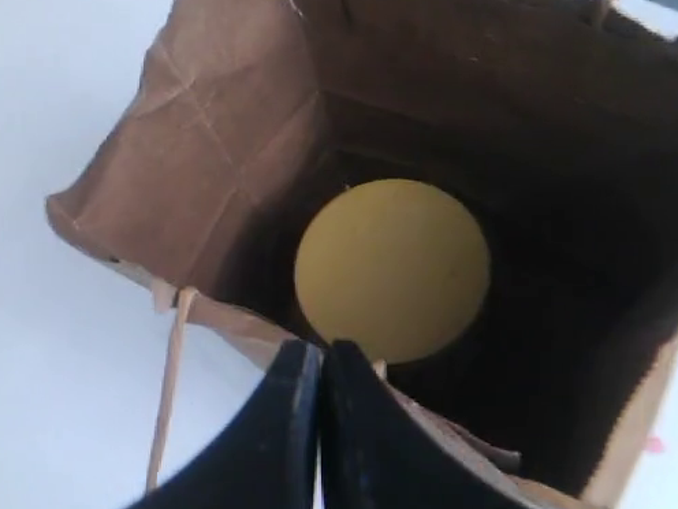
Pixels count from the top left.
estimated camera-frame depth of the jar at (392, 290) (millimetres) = 307
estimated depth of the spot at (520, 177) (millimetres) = 339
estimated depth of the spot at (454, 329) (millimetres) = 298
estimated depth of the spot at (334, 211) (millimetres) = 325
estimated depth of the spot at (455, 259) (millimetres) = 307
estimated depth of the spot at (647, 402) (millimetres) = 196
